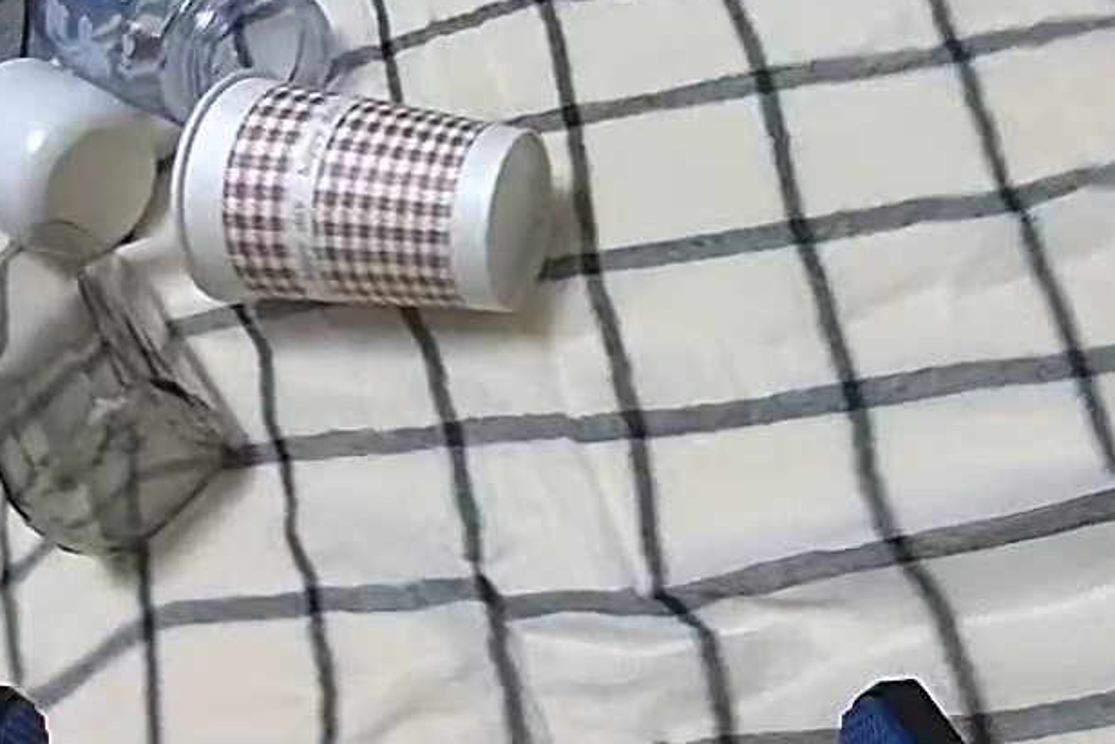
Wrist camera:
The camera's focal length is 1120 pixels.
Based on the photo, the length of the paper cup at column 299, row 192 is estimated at 10.8 centimeters.
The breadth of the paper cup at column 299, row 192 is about 5.8 centimeters.
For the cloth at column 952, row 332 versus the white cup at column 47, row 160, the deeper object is the white cup.
